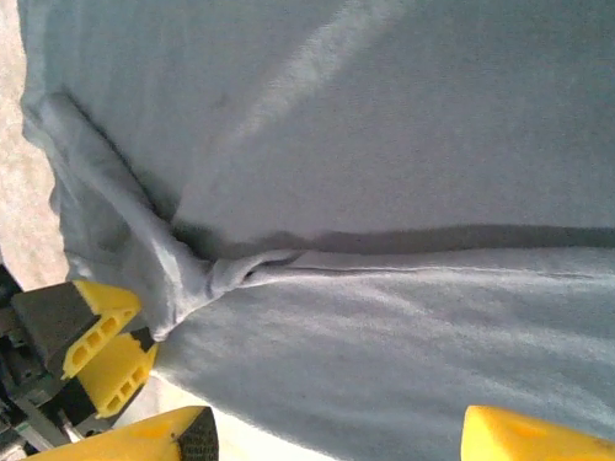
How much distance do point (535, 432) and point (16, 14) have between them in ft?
1.57

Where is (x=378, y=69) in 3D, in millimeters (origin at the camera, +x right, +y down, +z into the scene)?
(28, -62, 188)

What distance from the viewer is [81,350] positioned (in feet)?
0.92

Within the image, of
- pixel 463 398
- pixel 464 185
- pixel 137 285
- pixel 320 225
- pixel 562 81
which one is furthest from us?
pixel 137 285

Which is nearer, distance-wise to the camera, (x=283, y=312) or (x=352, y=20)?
(x=352, y=20)

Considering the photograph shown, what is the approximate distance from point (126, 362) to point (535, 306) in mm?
269

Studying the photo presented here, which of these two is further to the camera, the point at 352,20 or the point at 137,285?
the point at 137,285

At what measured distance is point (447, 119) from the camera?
0.566 feet

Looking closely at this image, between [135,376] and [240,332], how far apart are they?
0.314 feet

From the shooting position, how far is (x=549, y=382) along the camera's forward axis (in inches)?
6.57

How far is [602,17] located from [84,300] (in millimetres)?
285

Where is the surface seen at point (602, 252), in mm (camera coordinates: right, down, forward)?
(93, 7, 146)

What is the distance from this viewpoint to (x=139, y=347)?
0.34 metres

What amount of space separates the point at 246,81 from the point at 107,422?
233 millimetres

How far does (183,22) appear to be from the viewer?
263 mm

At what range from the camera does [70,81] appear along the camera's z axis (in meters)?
0.37

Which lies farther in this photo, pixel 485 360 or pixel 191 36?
pixel 191 36

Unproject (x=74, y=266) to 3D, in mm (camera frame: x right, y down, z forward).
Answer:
(-208, 32, 443)

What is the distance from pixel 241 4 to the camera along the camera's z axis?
9.08 inches

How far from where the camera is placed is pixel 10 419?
10.36 inches

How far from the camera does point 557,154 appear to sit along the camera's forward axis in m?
0.15

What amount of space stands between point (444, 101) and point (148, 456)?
0.15 m

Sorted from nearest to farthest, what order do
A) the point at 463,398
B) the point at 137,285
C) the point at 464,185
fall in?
the point at 464,185 → the point at 463,398 → the point at 137,285
